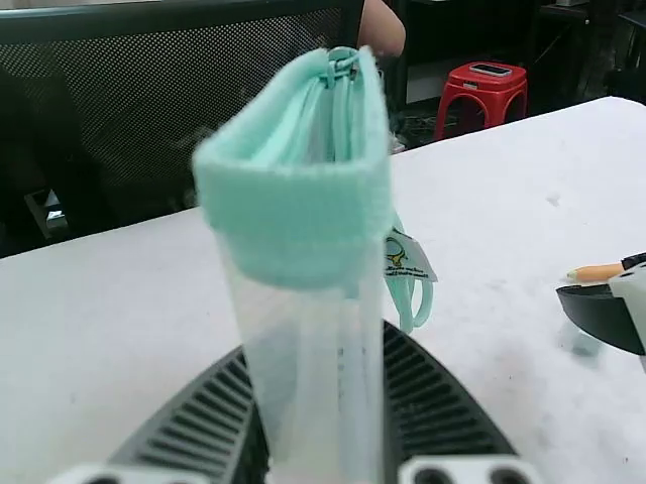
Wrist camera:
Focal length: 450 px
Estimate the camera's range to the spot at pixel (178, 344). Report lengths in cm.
33.3 cm.
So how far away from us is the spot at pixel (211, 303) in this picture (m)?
0.366 m.
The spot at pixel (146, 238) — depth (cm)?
45.2 cm.
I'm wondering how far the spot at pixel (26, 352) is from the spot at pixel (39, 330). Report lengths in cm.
2.2 cm.
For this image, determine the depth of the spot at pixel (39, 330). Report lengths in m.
0.367 m.
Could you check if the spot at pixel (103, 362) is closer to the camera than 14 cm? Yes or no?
No.
